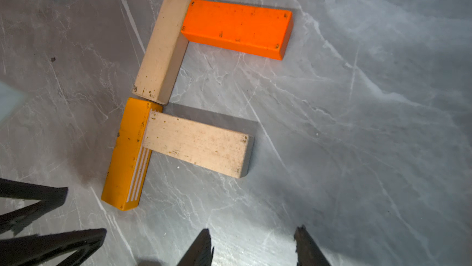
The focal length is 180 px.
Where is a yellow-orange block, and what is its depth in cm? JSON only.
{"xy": [129, 161], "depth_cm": 15.4}
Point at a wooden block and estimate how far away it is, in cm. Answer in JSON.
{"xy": [217, 148], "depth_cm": 13.2}
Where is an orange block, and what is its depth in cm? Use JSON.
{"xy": [238, 27], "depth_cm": 13.9}
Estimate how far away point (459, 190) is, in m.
0.10
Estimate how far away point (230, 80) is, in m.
0.15
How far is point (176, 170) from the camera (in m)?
0.16
